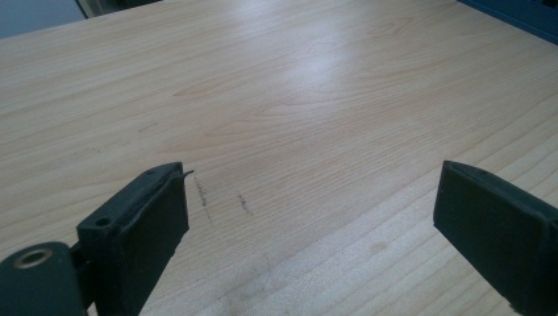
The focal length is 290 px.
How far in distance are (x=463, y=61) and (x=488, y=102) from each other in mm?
54

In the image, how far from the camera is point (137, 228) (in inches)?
2.66

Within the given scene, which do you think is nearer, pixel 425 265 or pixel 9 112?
pixel 425 265

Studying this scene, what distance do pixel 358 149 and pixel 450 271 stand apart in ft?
0.285

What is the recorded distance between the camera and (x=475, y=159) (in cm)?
18.5

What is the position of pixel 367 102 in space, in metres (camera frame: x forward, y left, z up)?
(0.221, -0.069, 0.043)

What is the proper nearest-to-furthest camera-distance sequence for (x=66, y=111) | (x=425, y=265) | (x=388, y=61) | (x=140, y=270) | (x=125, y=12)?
(x=140, y=270) < (x=425, y=265) < (x=66, y=111) < (x=388, y=61) < (x=125, y=12)

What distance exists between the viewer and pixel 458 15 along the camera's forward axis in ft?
0.986

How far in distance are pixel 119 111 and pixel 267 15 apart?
18.6cm

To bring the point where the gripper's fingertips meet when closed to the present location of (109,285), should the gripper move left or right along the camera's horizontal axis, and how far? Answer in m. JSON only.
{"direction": "left", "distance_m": 0.047}

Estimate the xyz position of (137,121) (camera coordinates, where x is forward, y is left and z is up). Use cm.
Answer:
(21.4, 10.7, 2.7)

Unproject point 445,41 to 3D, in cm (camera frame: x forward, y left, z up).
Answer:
(27.0, -15.8, 11.1)

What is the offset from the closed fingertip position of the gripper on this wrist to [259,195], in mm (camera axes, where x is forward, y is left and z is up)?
(59, 21, -15)

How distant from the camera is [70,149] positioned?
19.9 cm

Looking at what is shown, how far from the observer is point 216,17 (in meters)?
0.310

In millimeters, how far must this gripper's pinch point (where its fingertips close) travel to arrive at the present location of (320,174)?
69

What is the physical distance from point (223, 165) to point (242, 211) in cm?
3.7

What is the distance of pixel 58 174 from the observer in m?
0.187

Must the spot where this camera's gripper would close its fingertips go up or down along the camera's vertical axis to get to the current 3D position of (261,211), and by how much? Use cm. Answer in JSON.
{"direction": "down", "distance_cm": 2.3}

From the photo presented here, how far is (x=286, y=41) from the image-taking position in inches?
10.88

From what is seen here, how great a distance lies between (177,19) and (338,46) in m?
0.180

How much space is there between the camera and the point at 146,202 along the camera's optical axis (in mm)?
73

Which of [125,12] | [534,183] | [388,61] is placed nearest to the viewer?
[534,183]

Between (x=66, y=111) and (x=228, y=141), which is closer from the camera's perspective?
(x=228, y=141)

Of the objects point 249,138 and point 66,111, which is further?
point 66,111

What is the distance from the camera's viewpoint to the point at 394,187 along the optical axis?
0.569ft

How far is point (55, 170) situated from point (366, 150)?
0.208m
